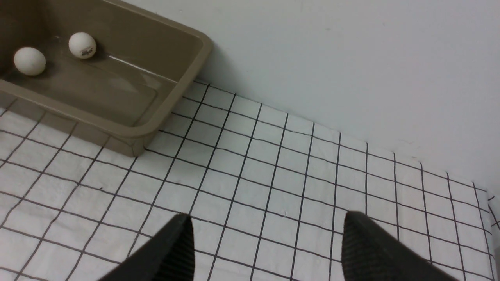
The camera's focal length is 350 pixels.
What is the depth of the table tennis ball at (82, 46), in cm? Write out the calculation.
Physical size ≈ 4.0 cm
Endpoints: (82, 32), (82, 58)
Size in the image = 58 − 32 = 26 px
Depth = focal length × physical size ÷ size in the image = 350 × 4.0 ÷ 26 = 53.8 cm
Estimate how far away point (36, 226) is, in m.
0.410
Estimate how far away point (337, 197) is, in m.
0.529
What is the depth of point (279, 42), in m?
0.526
